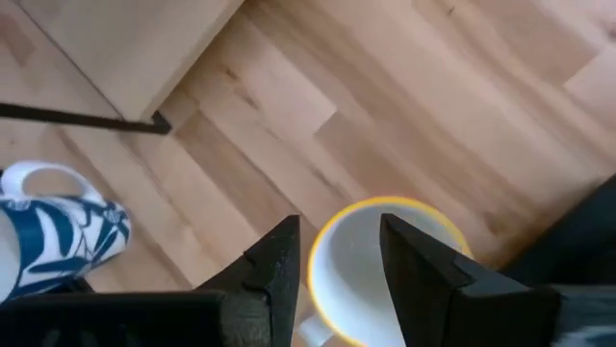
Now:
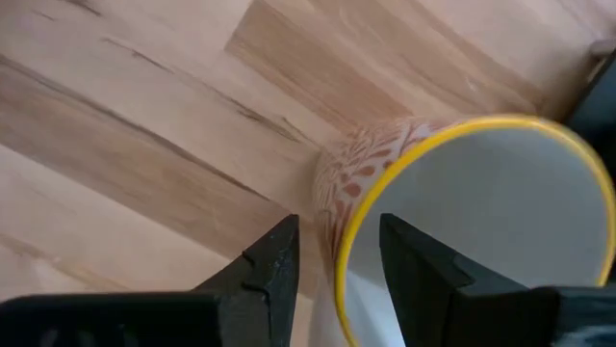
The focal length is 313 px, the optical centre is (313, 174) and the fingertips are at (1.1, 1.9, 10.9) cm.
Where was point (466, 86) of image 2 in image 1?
[473, 189]
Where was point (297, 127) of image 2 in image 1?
[345, 189]
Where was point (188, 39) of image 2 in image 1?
[295, 128]
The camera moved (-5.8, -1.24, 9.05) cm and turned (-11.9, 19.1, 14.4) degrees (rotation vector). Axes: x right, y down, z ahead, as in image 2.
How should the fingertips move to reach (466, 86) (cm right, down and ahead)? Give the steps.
In image 1: (473, 189)
Lens distortion: small
Without the rotation = (473, 189) rotated by (11.9, -19.1, -14.4) degrees = (351, 101)
Shift in x = 351 - 466 = -115 px
Pixels from centre = 351 - 313 = 38 px
Depth = (focal length * move right - pixels from centre * move ahead) / shift = (313 * (-5.8) - 38 * 9.05) / (-115) = (-1815.4 - 343.9) / (-115) = -2159.3 / (-115) = 18.8 cm
Right of the camera = (x - centre x) * depth / focal length = (466 - 313) * 18.8 / 313 = 9.2 cm
Down from the camera = (y - centre y) * depth / focal length = (86 - 174) * 18.8 / 313 = -5.3 cm
Offset = (right, down, depth) - fingertips = (9.2, -5.3, 18.8) - (1.1, 1.9, 10.9) = (8.1, -7.2, 7.9) cm
Is that point where the fingertips would close? no
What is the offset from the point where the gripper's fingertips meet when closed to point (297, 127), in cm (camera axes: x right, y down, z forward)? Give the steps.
In image 1: (345, 189)
Lens distortion: small
Without the rotation = (345, 189) rotated by (11.9, -19.1, -14.4) degrees = (234, 128)
Shift in x = 234 - 297 = -63 px
Pixels from centre = 234 - 313 = -79 px
Depth = (focal length * move right - pixels from centre * move ahead) / shift = (313 * (-5.8) - (-79) * 9.05) / (-63) = (-1815.4 - (-714.95)) / (-63) = -1100.45 / (-63) = 17.5 cm
Right of the camera = (x - centre x) * depth / focal length = (297 - 313) * 17.5 / 313 = -0.9 cm
Down from the camera = (y - centre y) * depth / focal length = (127 - 174) * 17.5 / 313 = -2.6 cm
Offset = (right, down, depth) - fingertips = (-0.9, -2.6, 17.5) - (1.1, 1.9, 10.9) = (-2.0, -4.5, 6.6) cm
Is that point where the fingertips would close? no
